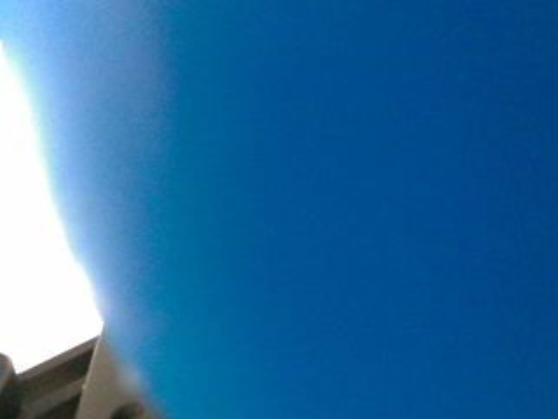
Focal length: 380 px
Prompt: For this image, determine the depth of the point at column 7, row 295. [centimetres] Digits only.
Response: 17.5

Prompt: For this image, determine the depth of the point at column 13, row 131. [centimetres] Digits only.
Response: 24.5

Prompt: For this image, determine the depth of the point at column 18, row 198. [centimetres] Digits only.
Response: 21.1

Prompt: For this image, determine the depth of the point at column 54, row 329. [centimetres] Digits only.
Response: 16.4

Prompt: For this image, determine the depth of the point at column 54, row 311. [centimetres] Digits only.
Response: 16.9

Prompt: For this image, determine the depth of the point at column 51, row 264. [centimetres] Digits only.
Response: 18.4

